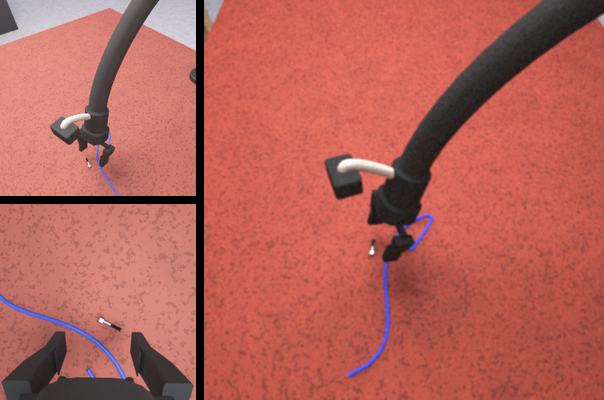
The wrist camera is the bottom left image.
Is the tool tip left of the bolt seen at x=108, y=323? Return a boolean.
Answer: True
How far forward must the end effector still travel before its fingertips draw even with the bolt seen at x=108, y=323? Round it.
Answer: 3 cm along the approach axis.
